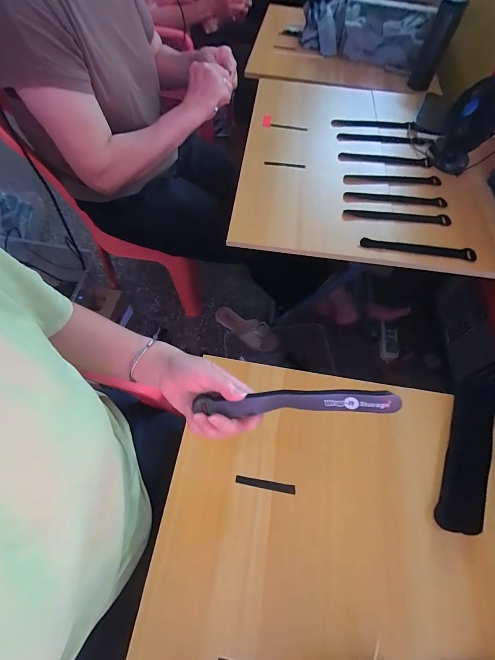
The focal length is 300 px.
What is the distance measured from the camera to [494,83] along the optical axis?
62.6 cm

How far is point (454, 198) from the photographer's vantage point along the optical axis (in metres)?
0.622

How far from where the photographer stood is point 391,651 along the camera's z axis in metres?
0.309

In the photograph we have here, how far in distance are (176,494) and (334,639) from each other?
234mm

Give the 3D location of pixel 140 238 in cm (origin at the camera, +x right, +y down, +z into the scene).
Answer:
(-27.9, -23.9, 78.9)

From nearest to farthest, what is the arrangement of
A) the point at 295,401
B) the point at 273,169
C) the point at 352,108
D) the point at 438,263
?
1. the point at 295,401
2. the point at 438,263
3. the point at 273,169
4. the point at 352,108

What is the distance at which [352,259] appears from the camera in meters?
0.521

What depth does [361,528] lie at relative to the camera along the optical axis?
1.276 feet

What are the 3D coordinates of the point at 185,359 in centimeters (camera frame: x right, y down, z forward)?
(-7.1, 3.3, 34.5)

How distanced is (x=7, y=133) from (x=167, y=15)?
174.5 centimetres

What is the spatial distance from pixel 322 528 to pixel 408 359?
2.391 ft

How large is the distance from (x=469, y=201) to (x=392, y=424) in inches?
19.77

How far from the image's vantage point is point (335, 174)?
24.94 inches

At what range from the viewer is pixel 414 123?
75.8 centimetres

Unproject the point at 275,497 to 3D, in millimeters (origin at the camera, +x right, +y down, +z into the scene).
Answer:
(40, 238, 429)

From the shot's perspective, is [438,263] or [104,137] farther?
[104,137]

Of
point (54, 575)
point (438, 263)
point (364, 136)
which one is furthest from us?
point (364, 136)

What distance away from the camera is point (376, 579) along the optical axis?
354mm

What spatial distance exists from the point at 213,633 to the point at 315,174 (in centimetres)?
75.2

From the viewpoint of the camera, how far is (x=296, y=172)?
64.0 centimetres

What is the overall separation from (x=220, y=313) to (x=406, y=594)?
857 millimetres

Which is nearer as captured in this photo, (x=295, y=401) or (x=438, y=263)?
(x=295, y=401)

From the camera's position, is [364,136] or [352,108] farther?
[352,108]
